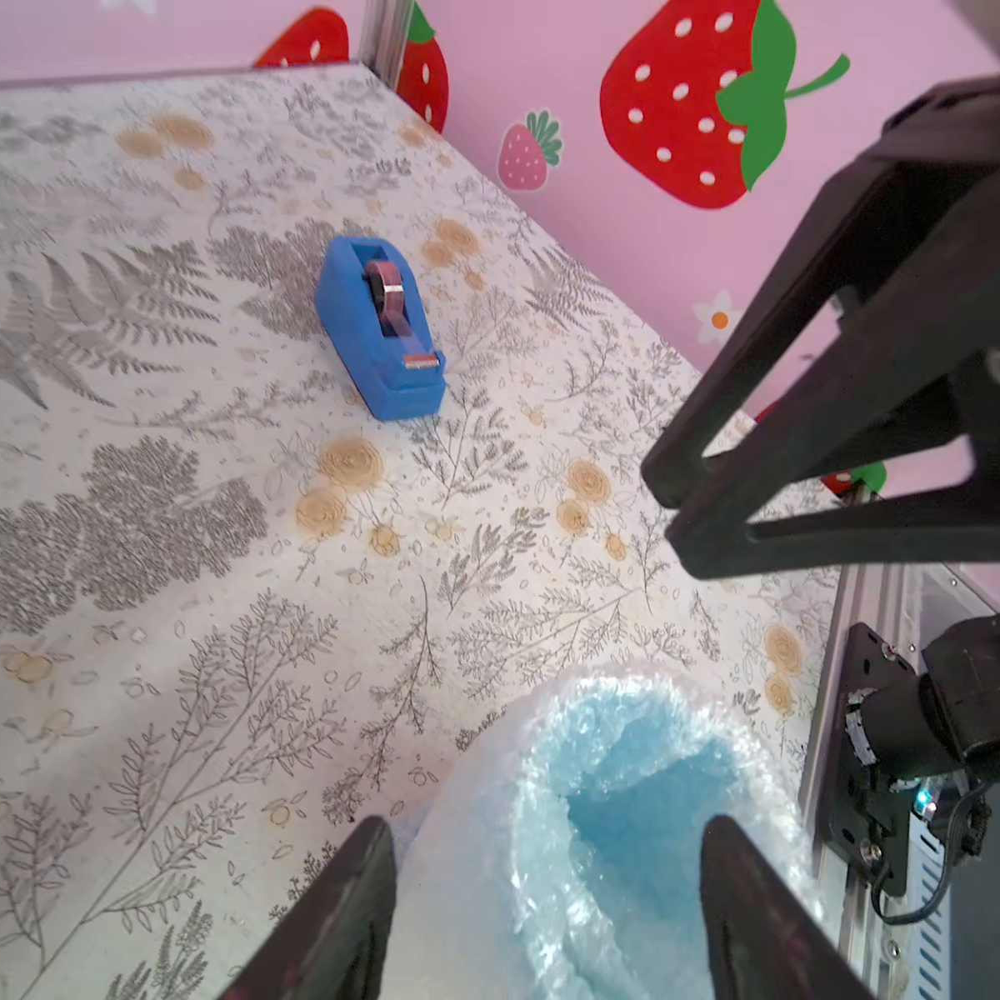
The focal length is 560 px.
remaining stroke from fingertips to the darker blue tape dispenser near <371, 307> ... 12.0 inches
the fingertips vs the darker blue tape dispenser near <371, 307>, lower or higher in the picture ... lower
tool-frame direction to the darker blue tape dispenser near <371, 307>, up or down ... up
